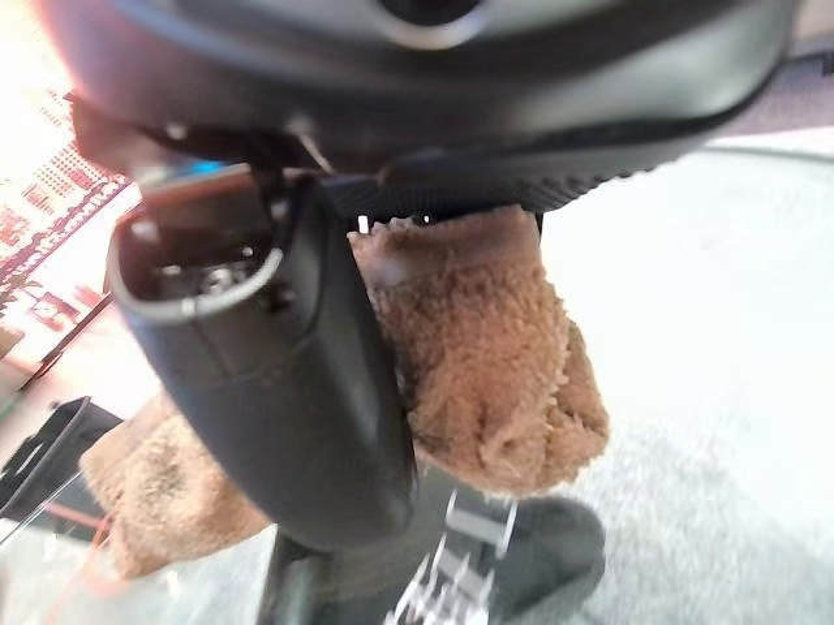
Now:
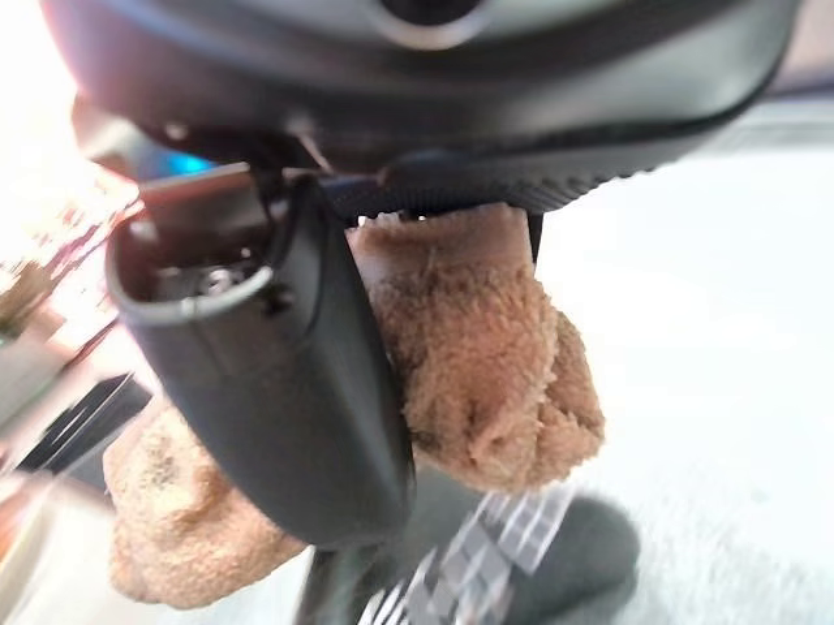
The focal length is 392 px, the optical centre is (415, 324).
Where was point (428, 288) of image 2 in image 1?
moved
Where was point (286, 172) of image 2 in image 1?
on the gripper
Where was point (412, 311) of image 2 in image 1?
moved
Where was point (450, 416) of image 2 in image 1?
moved
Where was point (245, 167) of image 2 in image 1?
on the gripper
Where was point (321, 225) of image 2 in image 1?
on the gripper
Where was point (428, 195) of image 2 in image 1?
on the gripper
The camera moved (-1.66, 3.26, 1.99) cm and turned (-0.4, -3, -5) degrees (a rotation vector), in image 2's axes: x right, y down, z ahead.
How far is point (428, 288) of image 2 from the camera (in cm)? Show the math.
Same point in image 1: it moved, so can't triangulate
Depth ≈ 8.1 cm
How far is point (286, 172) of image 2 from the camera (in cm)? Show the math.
Same point in image 1: it moves with the camera, so can't triangulate
Depth ≈ 6.0 cm
